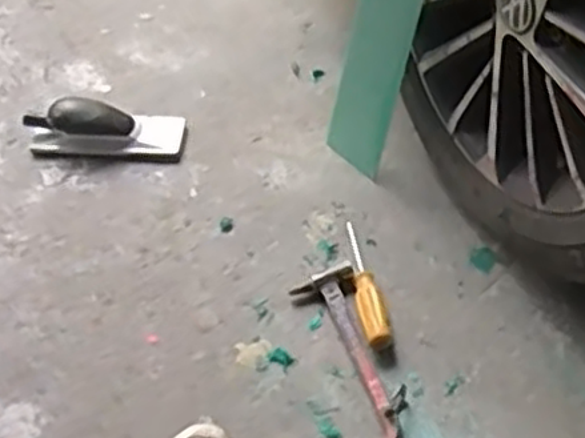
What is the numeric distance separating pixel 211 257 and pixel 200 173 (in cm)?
13.8

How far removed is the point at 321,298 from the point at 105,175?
13.60 inches

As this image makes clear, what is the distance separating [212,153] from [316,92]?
19.0 cm

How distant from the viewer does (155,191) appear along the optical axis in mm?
1124

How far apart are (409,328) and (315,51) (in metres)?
0.516

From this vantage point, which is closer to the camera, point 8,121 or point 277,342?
point 277,342

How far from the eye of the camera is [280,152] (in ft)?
3.866

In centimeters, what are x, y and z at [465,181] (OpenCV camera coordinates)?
(22.1, -4.7, 105.6)

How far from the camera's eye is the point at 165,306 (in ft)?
3.323

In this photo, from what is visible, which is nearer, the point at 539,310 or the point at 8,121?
the point at 539,310

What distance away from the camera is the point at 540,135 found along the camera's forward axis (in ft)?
2.937

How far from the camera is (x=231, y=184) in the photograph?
112.7 cm

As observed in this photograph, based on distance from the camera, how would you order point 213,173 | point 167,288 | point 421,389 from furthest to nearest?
point 213,173 → point 167,288 → point 421,389

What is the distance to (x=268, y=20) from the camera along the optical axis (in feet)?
4.464

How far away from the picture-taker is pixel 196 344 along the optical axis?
0.972m

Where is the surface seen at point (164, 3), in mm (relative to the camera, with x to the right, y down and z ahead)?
(-203, -350, 1395)

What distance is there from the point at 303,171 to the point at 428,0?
0.295 metres

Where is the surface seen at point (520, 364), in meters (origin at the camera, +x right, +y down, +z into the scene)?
(0.258, 0.165, 0.937)

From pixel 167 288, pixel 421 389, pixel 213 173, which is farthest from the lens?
pixel 213 173

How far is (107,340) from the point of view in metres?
0.988

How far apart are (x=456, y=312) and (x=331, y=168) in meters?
0.280

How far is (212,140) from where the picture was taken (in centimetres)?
118.4

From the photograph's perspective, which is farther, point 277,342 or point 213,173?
point 213,173
